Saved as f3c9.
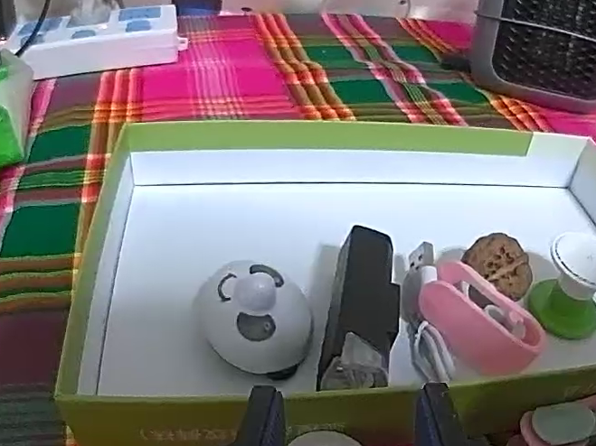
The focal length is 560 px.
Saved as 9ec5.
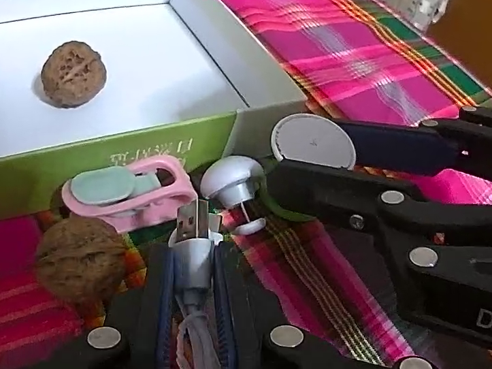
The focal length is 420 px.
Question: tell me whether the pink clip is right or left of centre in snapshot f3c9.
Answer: Right

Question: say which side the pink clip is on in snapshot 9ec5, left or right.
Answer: Left

